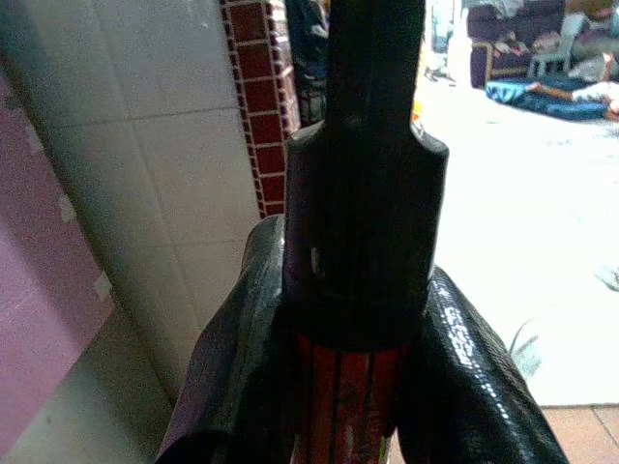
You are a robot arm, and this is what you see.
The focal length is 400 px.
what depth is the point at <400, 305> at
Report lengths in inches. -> 2.3 inches
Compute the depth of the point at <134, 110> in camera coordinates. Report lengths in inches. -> 24.6 inches
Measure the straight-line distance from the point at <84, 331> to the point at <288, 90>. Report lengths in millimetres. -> 483 millimetres
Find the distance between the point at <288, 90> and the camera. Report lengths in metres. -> 0.640 metres
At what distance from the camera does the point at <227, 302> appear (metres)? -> 0.066 metres
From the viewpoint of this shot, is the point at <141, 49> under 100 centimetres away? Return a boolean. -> True
